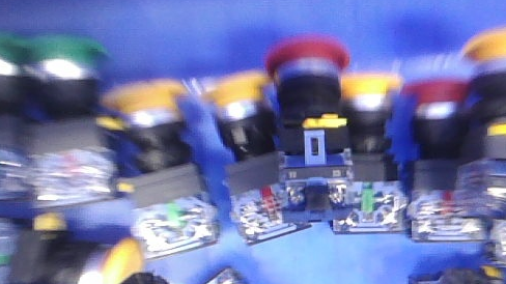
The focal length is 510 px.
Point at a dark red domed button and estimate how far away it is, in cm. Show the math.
Pixel: (302, 47)
Edge pixels: (266, 58), (346, 50)
Size in the image = sqrt((346 - 266)^2 + (58 - 50)^2) = 80 px
Physical size: about 3.4 cm
Depth = focal length * physical size / size in the image = 510 * 3.4 / 80 = 21.7 cm
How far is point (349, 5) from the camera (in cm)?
25.1
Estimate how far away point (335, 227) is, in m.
0.23
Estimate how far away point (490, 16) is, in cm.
25.5
